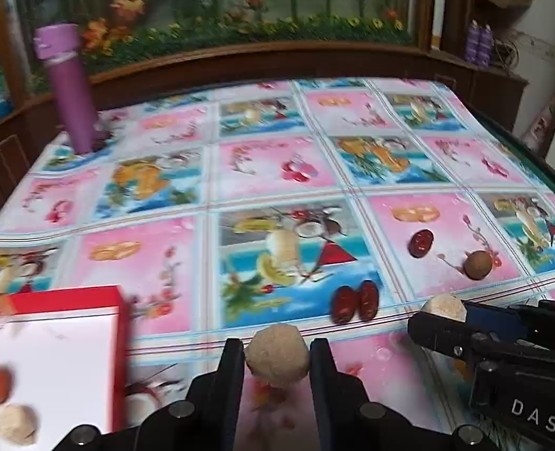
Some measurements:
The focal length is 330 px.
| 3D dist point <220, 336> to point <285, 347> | 4 inches |
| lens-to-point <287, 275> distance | 9 inches |
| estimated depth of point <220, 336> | 8 inches |
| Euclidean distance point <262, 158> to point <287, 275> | 7 inches |
